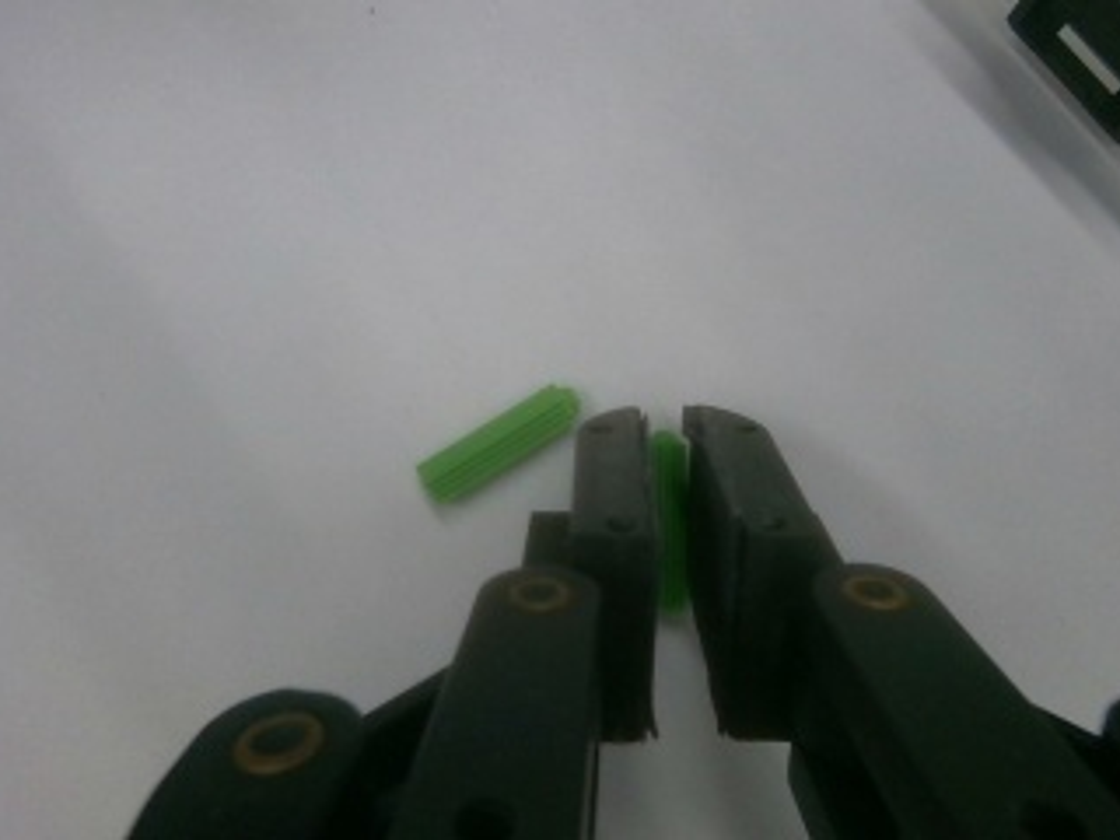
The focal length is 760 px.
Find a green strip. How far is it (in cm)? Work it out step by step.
Pixel: (470, 463)
Opposite edges: (429, 487), (576, 398)
Span in the image = √((576 − 429)² + (487 − 398)²) = 172 px
Real span ≈ 2.5 cm
Distance = focal length × real span ÷ span in the image = 760 × 2.5 ÷ 172 = 11.0 cm
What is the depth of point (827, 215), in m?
0.120
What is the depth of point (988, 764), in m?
0.049
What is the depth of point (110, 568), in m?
0.112
